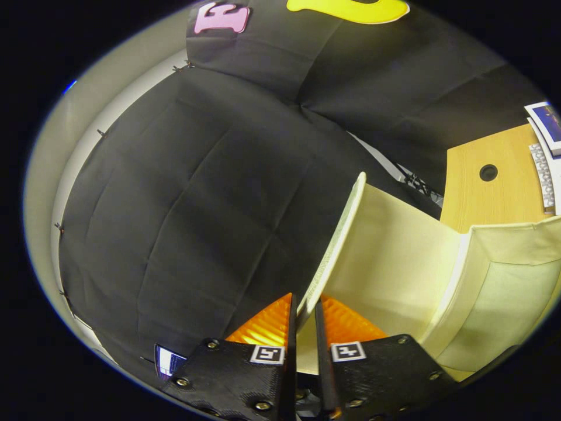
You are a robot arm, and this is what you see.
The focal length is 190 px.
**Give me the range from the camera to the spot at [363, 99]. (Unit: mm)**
501 millimeters

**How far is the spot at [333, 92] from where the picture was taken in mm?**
539 millimeters

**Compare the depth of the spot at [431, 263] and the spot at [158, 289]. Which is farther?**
The spot at [158, 289]

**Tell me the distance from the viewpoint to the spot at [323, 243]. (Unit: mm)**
669 millimeters

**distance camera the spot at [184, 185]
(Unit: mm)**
637 millimeters

